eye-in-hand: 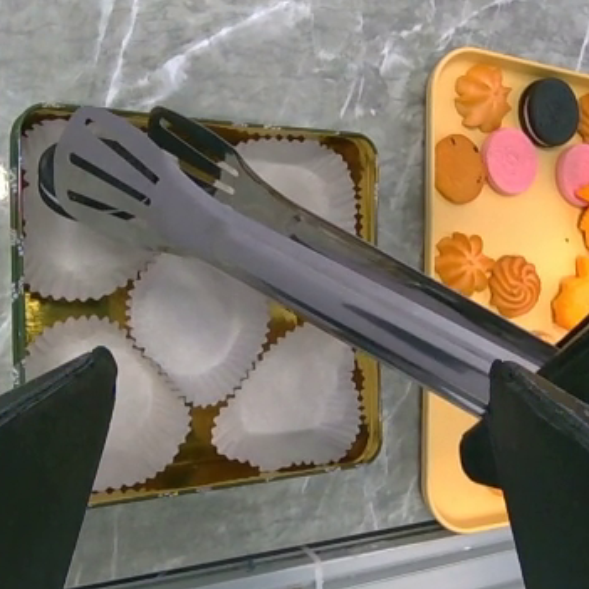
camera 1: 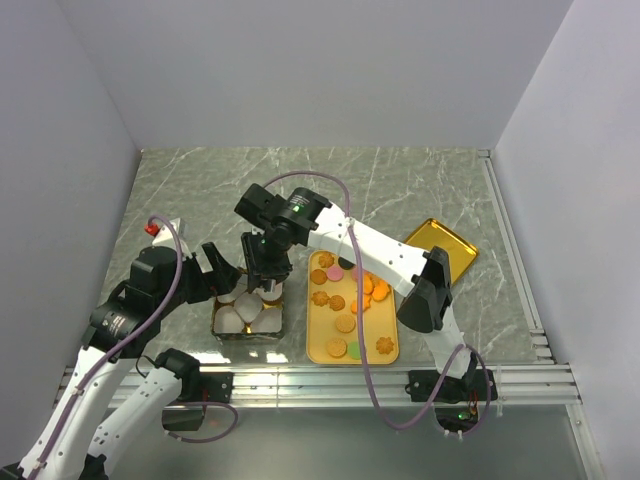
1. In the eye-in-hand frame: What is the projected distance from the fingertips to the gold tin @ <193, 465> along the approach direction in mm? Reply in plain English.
56 millimetres from the fingertips.
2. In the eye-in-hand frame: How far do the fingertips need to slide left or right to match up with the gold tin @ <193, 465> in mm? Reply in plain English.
58 millimetres to the left, approximately.
